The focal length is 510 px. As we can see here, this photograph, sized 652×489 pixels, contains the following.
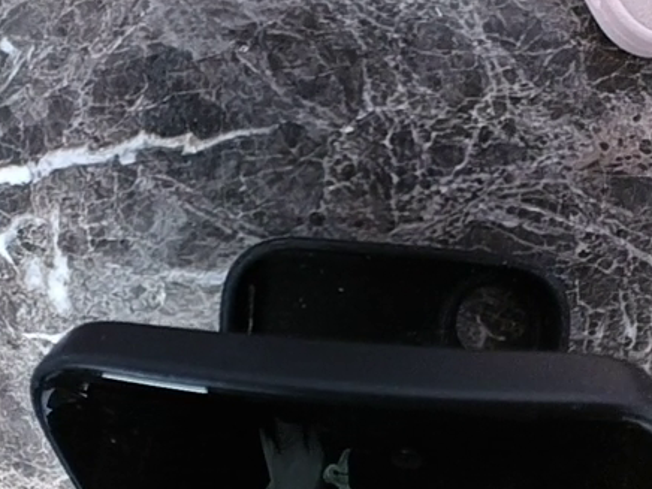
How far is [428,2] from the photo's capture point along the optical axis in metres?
0.113

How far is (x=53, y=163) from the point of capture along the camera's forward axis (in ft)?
0.407

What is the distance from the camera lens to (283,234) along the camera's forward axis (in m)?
0.117

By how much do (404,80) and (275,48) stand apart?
0.032m

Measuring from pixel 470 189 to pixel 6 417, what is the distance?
14.5cm

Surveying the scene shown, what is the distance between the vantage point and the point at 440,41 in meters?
0.113

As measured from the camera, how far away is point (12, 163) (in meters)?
0.126

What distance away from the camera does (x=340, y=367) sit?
0.154 feet

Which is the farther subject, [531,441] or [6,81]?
[6,81]

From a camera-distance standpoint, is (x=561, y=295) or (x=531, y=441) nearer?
(x=531, y=441)

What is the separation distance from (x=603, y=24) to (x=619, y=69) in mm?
12

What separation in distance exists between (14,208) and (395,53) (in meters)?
0.110

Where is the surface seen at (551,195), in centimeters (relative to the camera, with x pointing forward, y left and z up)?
(11.1, -5.2, 1.2)

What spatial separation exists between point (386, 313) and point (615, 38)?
87mm

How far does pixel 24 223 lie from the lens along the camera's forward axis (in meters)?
0.125

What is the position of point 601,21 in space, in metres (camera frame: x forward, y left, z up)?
(0.104, -0.066, 0.055)

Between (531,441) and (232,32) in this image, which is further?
(232,32)

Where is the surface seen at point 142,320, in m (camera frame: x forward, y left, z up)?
(0.122, 0.046, -0.019)

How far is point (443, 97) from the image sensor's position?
0.113 meters

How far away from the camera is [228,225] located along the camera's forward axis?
11.9cm

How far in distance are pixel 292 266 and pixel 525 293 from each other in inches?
2.12
